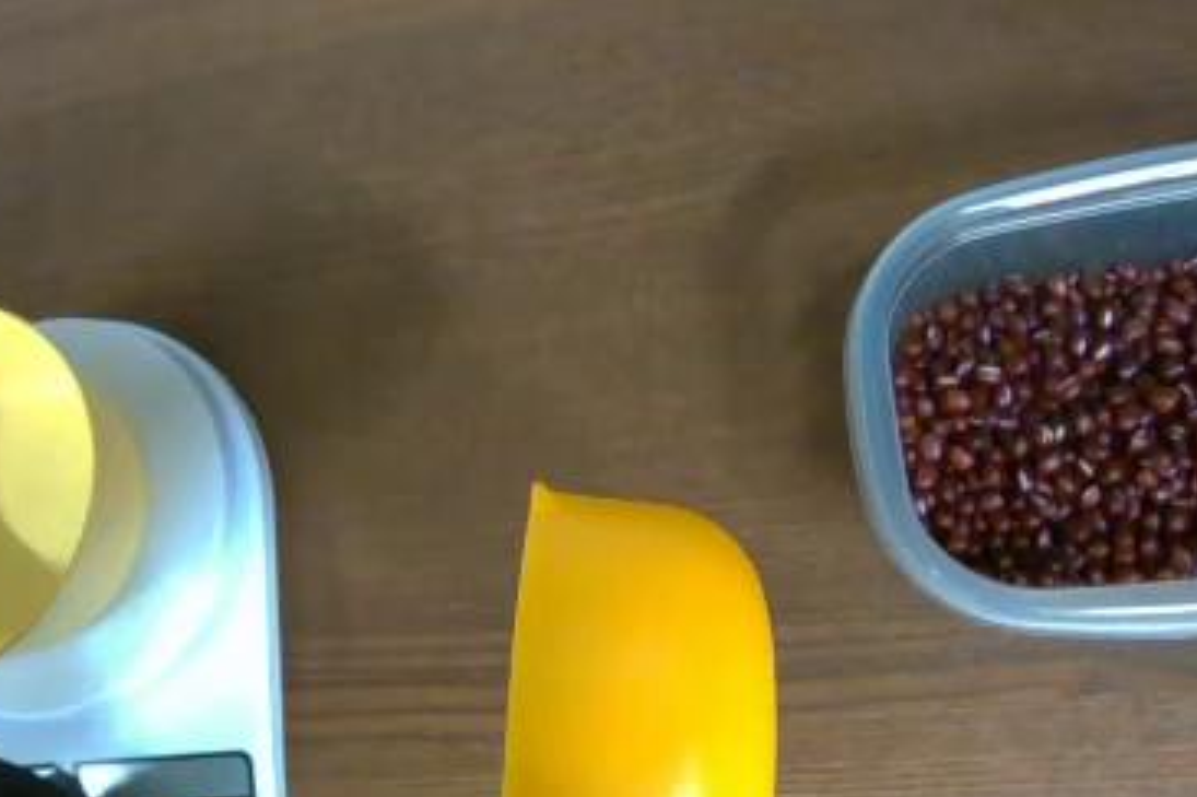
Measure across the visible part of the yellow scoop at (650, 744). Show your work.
Physical span ≈ 2.9 cm
Edges: (510, 735), (772, 753)
Span in pixels = √((772 - 510)² + (753 - 735)²) = 263 px
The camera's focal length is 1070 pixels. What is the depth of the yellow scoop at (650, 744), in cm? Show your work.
Depth = focal length × physical span / span in pixels = 1070 × 2.9 / 263 = 11.8 cm
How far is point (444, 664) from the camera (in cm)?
36.7
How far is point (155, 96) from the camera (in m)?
0.44
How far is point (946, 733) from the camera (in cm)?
32.6
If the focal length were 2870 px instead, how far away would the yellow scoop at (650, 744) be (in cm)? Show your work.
Depth = focal length × physical span / span in pixels = 2870 × 2.9 / 263 = 31.6 cm
